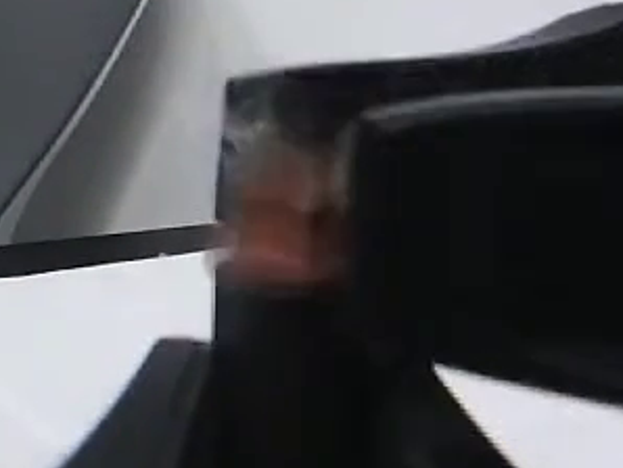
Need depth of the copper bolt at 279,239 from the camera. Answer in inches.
About 4.1in
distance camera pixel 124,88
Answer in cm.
About 100.6cm
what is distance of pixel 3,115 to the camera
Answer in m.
About 0.916m
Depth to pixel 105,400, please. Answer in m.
About 0.552m
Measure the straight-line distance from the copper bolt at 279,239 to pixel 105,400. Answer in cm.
About 46.8cm
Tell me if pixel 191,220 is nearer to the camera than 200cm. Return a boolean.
True
